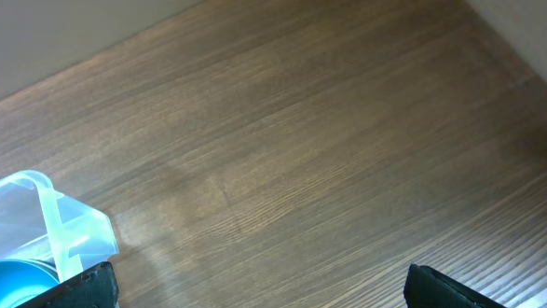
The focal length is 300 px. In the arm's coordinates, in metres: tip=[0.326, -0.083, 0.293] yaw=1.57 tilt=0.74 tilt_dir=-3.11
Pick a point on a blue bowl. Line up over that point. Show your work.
Blue bowl: pixel (11, 281)
Spot straight below the gripper: (277, 267)
Error right in the picture ≈ -0.310 m
Error up in the picture ≈ -0.017 m
Picture right, in the arm's axes = (cos(yaw), sin(yaw)) = (cos(1.57), sin(1.57)) = (0.001, 1.000)
Picture up, in the arm's axes = (-sin(yaw), cos(yaw)) = (-1.000, 0.001)
Move = error right × picture right + error up × picture up = -0.310 × (0.001, 1.000) + (-0.017) × (-1.000, 0.001) = (0.017, -0.310) m
Target = tip + move = (0.326, -0.083) + (0.017, -0.310) = (0.343, -0.393) m
Distance to move = √(0.017² + (-0.310)²) = 0.310 m
Lined up to begin with (within 0.02 m)? 0.310 ≥ 0.02, so no
